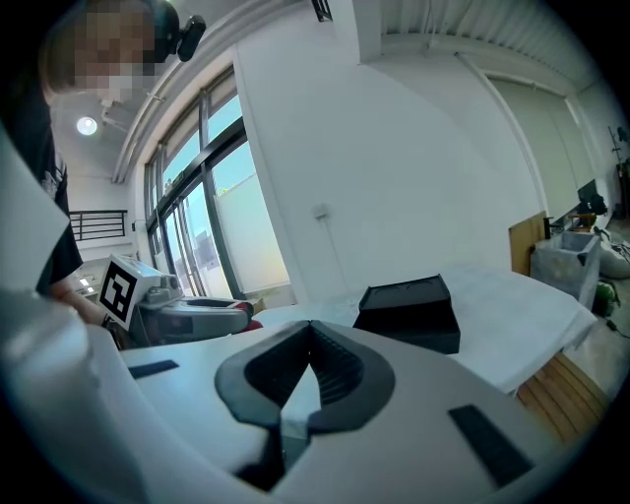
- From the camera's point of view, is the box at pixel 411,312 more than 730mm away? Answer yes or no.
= No
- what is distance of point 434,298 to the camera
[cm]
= 29.5
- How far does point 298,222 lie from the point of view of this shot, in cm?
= 98.9
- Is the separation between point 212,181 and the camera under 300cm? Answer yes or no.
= Yes
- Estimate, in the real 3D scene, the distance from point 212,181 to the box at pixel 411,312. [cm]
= 219.9
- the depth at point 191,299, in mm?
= 175
